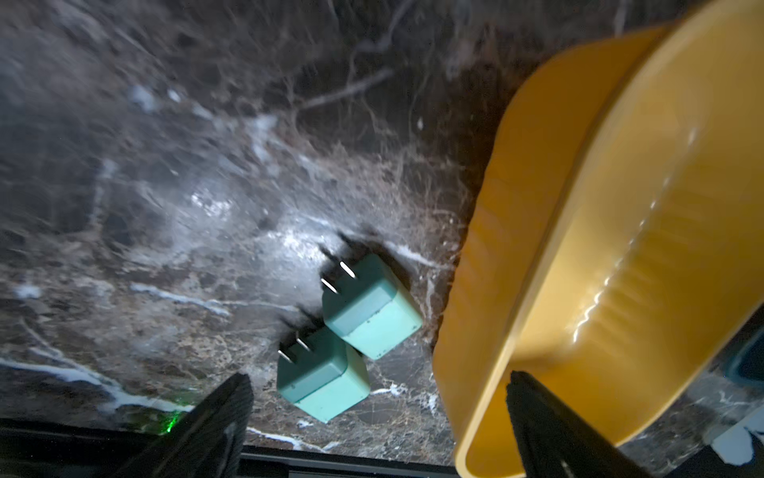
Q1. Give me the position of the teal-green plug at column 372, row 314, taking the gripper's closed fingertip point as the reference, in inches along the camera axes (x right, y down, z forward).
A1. -0.1, -0.4, 1.8

